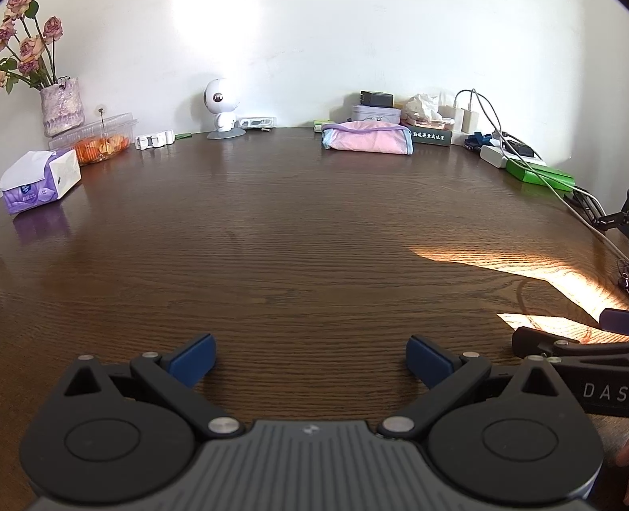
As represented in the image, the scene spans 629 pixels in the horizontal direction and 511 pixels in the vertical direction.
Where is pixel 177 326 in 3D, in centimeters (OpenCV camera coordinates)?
(-8.3, 4.3, 16.5)

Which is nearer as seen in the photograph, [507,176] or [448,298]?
[448,298]

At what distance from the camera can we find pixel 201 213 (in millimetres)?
288

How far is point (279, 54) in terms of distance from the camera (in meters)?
0.56

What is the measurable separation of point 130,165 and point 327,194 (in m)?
0.39

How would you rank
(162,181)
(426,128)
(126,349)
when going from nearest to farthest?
(126,349), (162,181), (426,128)

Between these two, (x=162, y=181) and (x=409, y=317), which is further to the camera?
(x=162, y=181)

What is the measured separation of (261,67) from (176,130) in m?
0.26

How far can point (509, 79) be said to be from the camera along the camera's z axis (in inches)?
21.14

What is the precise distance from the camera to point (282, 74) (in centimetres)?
58.6

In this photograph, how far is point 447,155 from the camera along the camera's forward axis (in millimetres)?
498

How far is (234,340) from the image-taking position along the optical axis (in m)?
0.16

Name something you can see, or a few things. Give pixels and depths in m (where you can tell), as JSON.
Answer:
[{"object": "dark green box", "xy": [431, 136], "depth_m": 0.553}, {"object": "white round-headed figurine", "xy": [220, 108], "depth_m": 0.544}, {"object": "tissue box", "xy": [40, 181]}, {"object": "pink folded cloth", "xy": [367, 141], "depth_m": 0.471}]

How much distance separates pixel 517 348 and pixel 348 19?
68.3 centimetres

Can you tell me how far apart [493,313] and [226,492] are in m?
0.20

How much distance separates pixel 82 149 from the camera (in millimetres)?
503

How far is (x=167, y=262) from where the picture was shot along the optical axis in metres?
0.22

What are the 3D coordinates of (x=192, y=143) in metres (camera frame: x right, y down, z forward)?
(-0.253, -0.232, 0.556)
